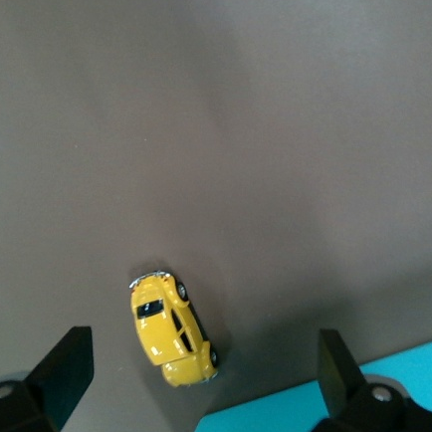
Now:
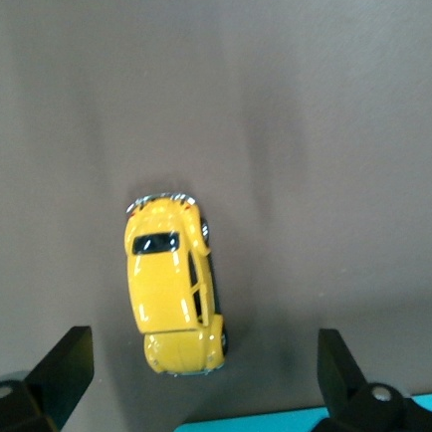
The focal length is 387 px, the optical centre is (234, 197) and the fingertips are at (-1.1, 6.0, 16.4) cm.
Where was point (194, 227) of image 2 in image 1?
[172, 291]
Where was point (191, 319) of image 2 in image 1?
[183, 351]
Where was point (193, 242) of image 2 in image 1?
[174, 301]
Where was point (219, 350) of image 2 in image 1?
[210, 365]
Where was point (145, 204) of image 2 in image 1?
[140, 282]
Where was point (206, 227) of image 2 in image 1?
[183, 287]
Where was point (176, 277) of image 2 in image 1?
[167, 327]
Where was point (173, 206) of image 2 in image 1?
[157, 281]
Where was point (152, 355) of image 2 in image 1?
[169, 377]
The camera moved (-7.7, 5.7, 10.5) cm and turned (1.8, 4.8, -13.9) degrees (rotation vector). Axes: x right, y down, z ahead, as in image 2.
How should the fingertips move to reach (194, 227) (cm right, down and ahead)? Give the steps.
In image 1: (172, 291)
Lens distortion: small
With the camera's turn undone = (172, 291) rotated by (-1.8, -4.8, 13.9) degrees = (115, 284)
Shift in x = 115 − 194 = -79 px
Pixels from centre = 115 − 234 = -119 px
Depth = (focal length × move right − pixels from centre × move ahead) ÷ shift = (387 × (-7.7) − (-119) × 10.5) ÷ (-79) = (-2979.9 − (-1249.5)) ÷ (-79) = -1730.4 ÷ (-79) = 21.9 cm
Right of the camera = (x − centre x) × depth ÷ focal length = (194 − 234) × 21.9 ÷ 387 = -2.3 cm
Down from the camera = (y − centre y) × depth ÷ focal length = (227 − 197) × 21.9 ÷ 387 = 1.7 cm
From the fingertips = (right, down, depth) − fingertips = (-2.3, 1.7, 21.9) − (-1.1, 6.0, 16.4) = (-1.2, -4.3, 5.5) cm
Between the fingers? no
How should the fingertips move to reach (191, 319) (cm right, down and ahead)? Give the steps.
In image 1: (183, 351)
Lens distortion: small
With the camera's turn undone = (183, 351) rotated by (-1.8, -4.8, 13.9) degrees = (111, 347)
Shift in x = 111 − 191 = -80 px
Pixels from centre = 111 − 234 = -123 px
Depth = (focal length × move right − pixels from centre × move ahead) ÷ shift = (387 × (-7.7) − (-123) × 10.5) ÷ (-80) = (-2979.9 − (-1291.5)) ÷ (-80) = -1688.4 ÷ (-80) = 21.1 cm
Right of the camera = (x − centre x) × depth ÷ focal length = (191 − 234) × 21.1 ÷ 387 = -2.3 cm
Down from the camera = (y − centre y) × depth ÷ focal length = (319 − 197) × 21.1 ÷ 387 = 6.7 cm
From the fingertips = (right, down, depth) − fingertips = (-2.3, 6.7, 21.1) − (-1.1, 6.0, 16.4) = (-1.2, 0.7, 4.7) cm
Between the fingers? no
